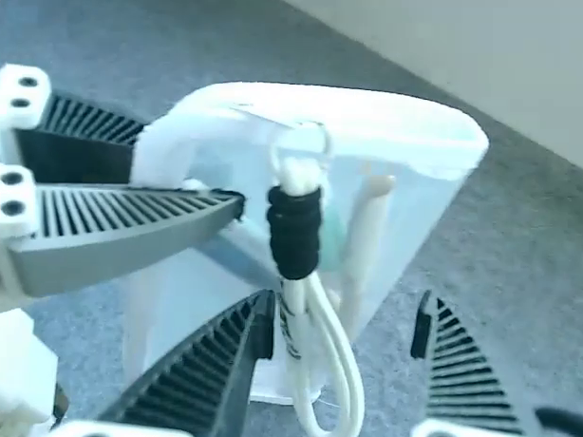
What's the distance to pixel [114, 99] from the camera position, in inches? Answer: I'd estimate 18.1 in.
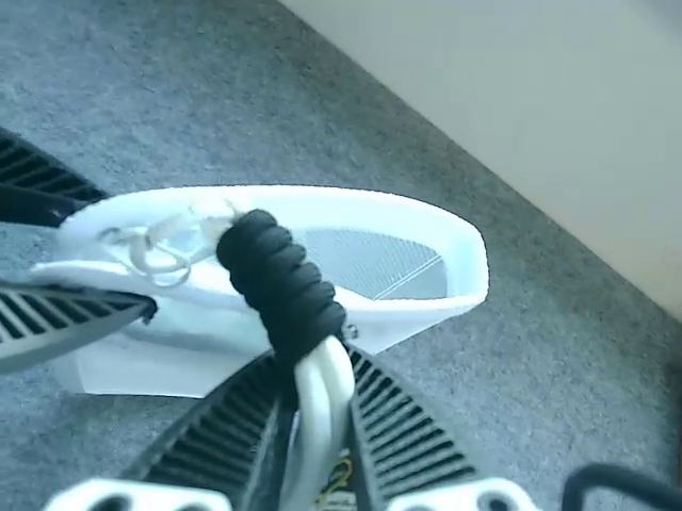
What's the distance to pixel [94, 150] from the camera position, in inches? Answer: I'd estimate 13.7 in.
